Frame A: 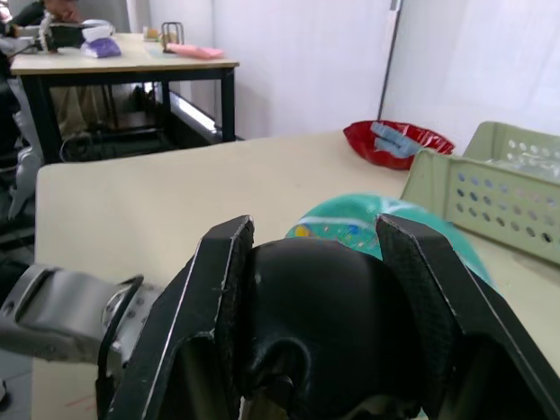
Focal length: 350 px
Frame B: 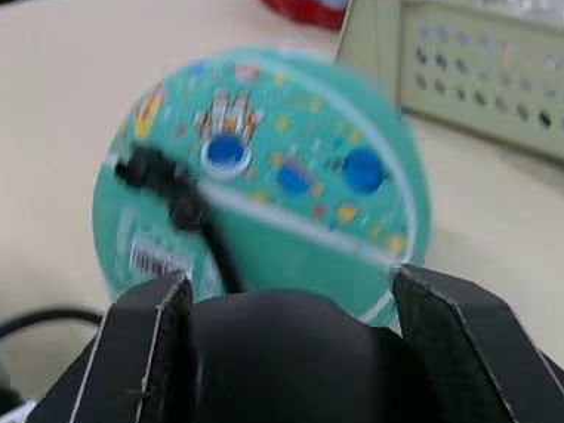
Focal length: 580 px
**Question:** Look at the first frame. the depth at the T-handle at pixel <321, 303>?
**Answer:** 2.7 inches

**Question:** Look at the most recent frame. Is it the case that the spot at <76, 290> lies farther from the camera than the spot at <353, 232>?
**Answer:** yes

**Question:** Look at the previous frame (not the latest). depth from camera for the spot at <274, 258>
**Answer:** 3.1 inches

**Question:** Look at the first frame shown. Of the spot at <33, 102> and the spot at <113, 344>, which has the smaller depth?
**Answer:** the spot at <113, 344>

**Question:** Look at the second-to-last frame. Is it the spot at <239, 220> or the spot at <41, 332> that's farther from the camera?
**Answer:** the spot at <41, 332>

